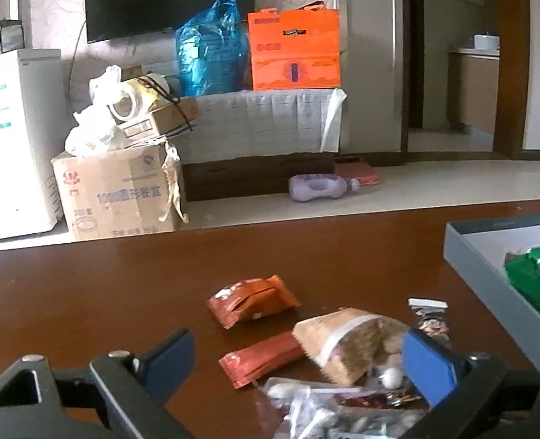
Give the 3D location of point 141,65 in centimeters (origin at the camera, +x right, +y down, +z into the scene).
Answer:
(-73.5, -87.7, 202.1)

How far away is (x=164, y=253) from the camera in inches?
17.88

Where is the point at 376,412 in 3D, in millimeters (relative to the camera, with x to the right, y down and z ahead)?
(61, 111, 200)

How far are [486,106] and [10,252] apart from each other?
11.183 feet

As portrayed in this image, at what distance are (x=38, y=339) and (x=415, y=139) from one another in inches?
121.07

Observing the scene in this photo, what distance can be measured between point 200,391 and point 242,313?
78mm

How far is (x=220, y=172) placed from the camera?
6.168ft

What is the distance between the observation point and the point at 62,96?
186.4 cm

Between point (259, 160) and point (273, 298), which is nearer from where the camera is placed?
point (273, 298)

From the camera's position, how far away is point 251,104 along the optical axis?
174.7 centimetres

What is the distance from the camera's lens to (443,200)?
1.776 metres

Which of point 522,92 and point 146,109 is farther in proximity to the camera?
point 522,92

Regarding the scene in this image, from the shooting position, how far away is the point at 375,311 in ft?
1.074

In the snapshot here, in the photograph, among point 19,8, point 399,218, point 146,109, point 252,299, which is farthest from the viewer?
point 19,8

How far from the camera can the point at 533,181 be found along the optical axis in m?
2.039

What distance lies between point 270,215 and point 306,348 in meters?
1.434

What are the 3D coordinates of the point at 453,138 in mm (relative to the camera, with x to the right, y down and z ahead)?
(1540, -703, 3005)

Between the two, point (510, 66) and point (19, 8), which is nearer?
point (19, 8)

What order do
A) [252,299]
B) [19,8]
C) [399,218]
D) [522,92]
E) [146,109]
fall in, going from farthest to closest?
[522,92]
[19,8]
[146,109]
[399,218]
[252,299]

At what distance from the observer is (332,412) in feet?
0.663

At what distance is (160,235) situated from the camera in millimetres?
498

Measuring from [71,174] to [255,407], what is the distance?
4.791ft

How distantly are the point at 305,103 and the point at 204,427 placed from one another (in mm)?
1687
